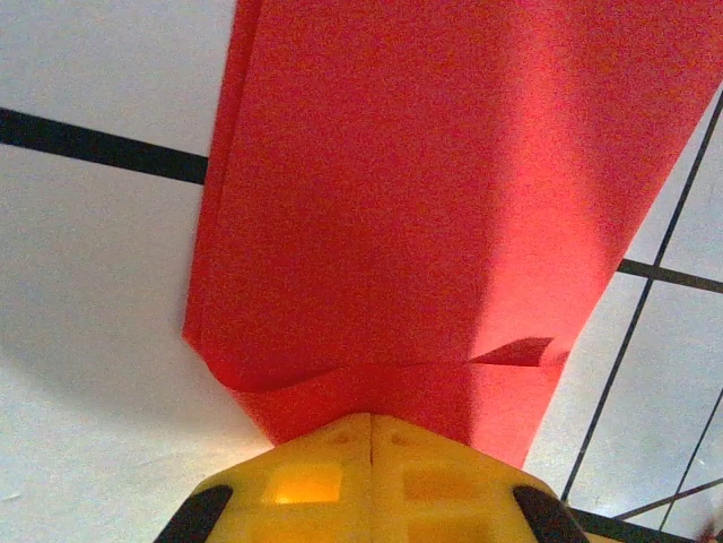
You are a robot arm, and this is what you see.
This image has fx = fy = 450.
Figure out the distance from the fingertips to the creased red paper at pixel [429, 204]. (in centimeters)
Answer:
5.0 cm
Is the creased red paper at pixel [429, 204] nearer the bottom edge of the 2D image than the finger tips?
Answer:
no
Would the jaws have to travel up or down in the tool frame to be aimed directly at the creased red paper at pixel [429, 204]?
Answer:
up
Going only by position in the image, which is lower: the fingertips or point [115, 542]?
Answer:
point [115, 542]
